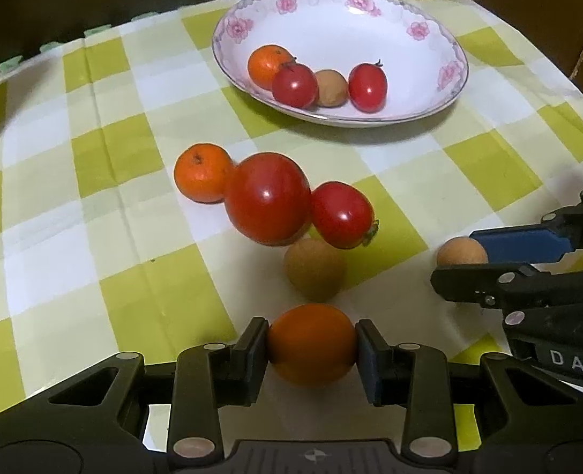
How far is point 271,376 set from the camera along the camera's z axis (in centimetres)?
16.9

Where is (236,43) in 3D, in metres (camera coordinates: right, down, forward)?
(-0.042, -0.140, 0.265)

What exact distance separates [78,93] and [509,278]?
30.2 centimetres

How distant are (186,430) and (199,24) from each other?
13.11 inches

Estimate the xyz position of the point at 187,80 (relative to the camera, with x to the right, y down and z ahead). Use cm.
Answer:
(-7.7, -11.4, 27.1)

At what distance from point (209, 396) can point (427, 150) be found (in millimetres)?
218

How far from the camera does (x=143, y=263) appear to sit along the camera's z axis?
19.4cm

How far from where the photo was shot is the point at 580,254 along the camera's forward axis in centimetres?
20.9

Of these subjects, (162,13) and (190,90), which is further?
(162,13)

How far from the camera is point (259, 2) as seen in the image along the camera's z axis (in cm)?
28.3

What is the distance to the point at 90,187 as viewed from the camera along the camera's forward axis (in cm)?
21.6

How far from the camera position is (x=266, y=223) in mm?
184

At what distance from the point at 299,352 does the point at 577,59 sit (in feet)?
2.559

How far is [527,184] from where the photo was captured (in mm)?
237

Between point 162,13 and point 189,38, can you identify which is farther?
point 162,13

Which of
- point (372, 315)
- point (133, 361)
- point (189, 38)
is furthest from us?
point (189, 38)

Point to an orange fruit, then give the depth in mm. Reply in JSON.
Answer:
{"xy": [312, 345], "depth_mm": 133}

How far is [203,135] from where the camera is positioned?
24.3 centimetres
